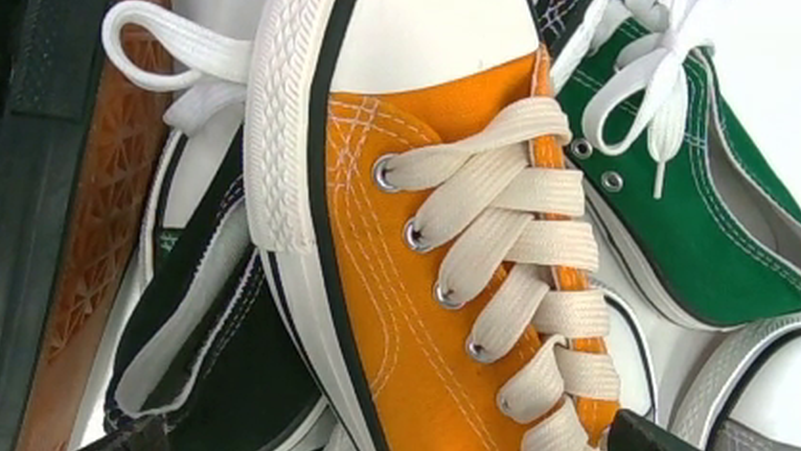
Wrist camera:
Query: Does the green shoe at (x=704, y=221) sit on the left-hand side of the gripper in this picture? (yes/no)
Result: no
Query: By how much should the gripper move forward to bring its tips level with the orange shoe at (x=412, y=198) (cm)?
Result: 6.1 centimeters.
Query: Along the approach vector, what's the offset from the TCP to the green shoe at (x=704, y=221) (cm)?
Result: Roughly 13.5 centimeters.
